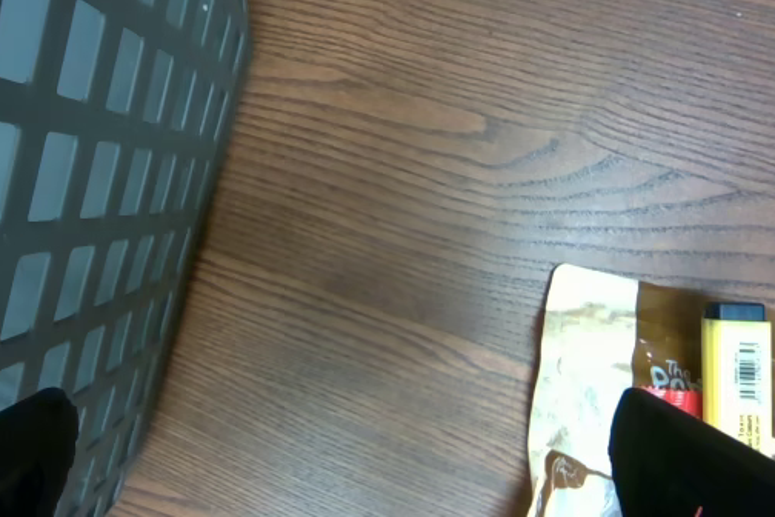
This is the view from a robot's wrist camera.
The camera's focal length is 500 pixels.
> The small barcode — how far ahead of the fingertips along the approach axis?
Close to 10.9 centimetres.
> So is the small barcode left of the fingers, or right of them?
It's right for the small barcode.
